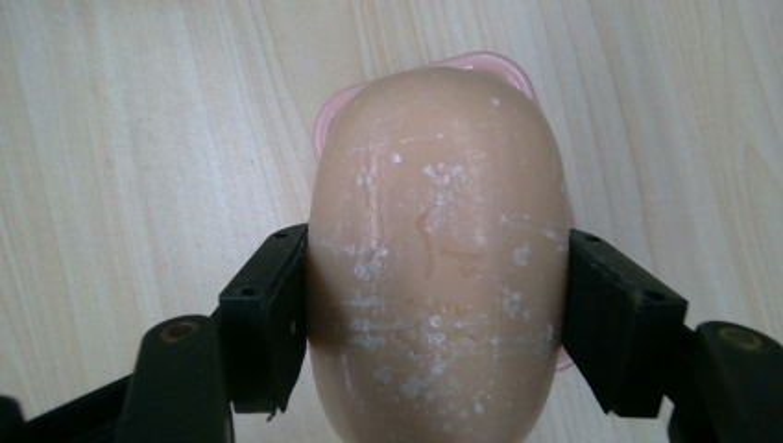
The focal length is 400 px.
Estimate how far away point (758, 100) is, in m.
0.18
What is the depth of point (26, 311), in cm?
18.5
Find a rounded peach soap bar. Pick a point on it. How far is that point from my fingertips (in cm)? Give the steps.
Where the fingertips would meet: pixel (422, 244), depth ≈ 11.2 cm
Rounded peach soap bar: pixel (442, 216), depth ≈ 7.2 cm
Ahead = object depth − fingertip depth = 7.2 − 11.2 = -4.0 cm
Right of the fingertips ≈ 0.0 cm
Down from the fingertips ≈ -0.7 cm
Straight-line distance = √(ahead² + right² + down²) = √((-4.0)² + 0.0² + (-0.7)²) = 4.1 cm
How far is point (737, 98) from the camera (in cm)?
17.8
